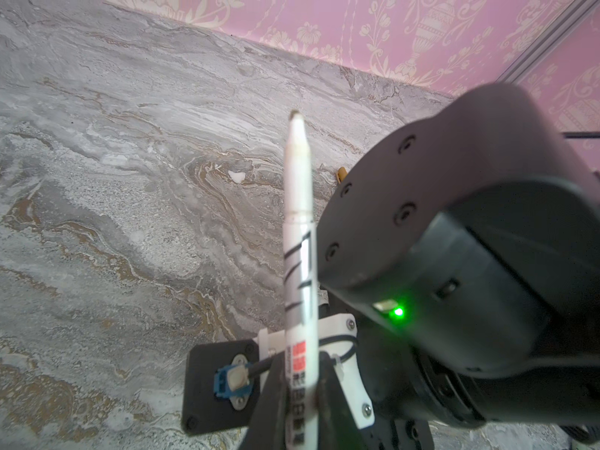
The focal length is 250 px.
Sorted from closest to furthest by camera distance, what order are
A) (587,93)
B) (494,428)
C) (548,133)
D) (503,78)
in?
(548,133), (494,428), (587,93), (503,78)

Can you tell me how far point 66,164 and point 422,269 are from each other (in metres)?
0.34

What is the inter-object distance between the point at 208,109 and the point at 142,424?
0.34m

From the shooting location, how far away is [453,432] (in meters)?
0.26

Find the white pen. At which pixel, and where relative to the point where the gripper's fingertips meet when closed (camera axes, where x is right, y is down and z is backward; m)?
[299,241], offset (-0.001, -0.045, 0.021)

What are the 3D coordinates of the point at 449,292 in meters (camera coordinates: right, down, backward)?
(0.037, 0.016, -0.063)

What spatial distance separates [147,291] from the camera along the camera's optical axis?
0.23 meters

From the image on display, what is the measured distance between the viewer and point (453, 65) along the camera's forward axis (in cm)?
64.9

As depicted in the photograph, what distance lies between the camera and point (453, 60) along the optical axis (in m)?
0.64

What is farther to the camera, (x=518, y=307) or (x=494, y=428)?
(x=494, y=428)

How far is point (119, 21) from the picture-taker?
0.39 m

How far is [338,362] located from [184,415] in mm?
75

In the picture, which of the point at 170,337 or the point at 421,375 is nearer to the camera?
the point at 421,375

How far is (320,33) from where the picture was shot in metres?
0.53

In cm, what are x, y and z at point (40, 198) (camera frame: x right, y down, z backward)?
(-23.9, -2.3, -23.6)

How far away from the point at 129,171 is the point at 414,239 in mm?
309

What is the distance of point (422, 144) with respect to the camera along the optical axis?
0.248 feet

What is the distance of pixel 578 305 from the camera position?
0.06 m
